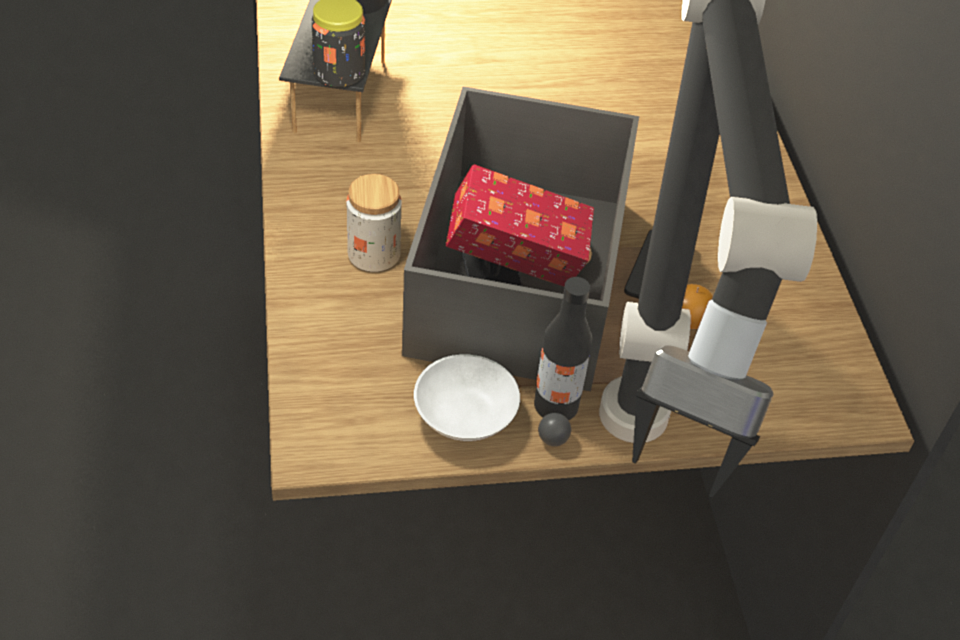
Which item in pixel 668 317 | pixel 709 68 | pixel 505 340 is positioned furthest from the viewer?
pixel 505 340

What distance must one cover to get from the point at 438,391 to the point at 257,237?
59.66 inches

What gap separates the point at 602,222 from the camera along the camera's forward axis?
1.899 m

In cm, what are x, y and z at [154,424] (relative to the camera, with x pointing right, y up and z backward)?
(-69.2, -22.2, -267.3)

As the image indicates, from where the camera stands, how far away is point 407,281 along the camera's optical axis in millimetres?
1593

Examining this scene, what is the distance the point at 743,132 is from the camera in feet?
3.889

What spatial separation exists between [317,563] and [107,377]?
2.182ft

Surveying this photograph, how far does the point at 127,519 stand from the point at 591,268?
120.2 centimetres

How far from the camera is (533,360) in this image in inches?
65.37

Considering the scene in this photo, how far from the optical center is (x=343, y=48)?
1.819m

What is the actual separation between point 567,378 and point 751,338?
0.447 metres

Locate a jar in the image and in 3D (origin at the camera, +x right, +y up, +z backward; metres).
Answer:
(374, 222), at (-0.145, 0.134, -1.725)

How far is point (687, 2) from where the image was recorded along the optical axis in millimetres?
1283

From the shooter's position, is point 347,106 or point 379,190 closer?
point 379,190

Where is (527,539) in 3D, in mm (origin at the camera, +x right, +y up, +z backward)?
(96, -444, -2544)

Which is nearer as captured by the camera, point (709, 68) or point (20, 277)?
point (709, 68)

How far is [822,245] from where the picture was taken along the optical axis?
190.1 centimetres

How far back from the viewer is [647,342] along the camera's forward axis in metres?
1.504

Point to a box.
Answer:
(520, 226)
